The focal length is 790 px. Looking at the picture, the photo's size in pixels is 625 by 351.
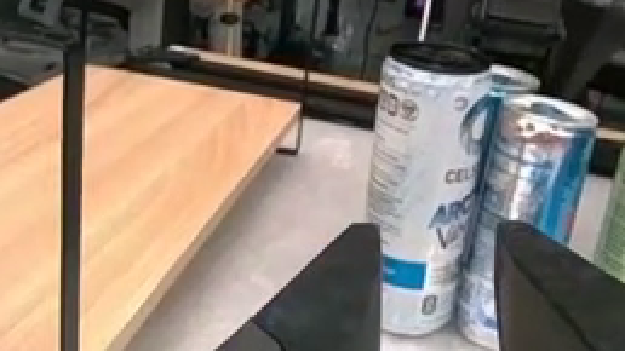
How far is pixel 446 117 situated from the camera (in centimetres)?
38.0

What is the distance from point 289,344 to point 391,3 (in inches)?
48.31

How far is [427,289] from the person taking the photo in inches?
16.60

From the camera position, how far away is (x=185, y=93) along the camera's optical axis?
0.646 m

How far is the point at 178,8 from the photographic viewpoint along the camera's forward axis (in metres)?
2.469

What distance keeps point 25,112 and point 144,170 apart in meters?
0.123

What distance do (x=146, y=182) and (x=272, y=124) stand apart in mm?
153

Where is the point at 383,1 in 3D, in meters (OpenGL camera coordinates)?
(0.118, 0.287, -1.265)

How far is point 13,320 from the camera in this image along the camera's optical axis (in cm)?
33.3

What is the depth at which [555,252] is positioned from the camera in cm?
9.3

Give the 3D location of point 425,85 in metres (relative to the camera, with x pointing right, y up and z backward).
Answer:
(0.055, 0.044, -0.376)

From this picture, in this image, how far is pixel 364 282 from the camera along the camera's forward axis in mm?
86

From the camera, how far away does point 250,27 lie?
3.023m

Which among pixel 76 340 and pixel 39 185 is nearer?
pixel 76 340

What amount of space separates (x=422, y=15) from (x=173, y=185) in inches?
31.06

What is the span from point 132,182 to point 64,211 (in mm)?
203

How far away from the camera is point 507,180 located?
1.329 feet

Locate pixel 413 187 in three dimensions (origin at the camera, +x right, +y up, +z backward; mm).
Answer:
(51, -6, -397)

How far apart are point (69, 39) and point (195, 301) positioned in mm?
229
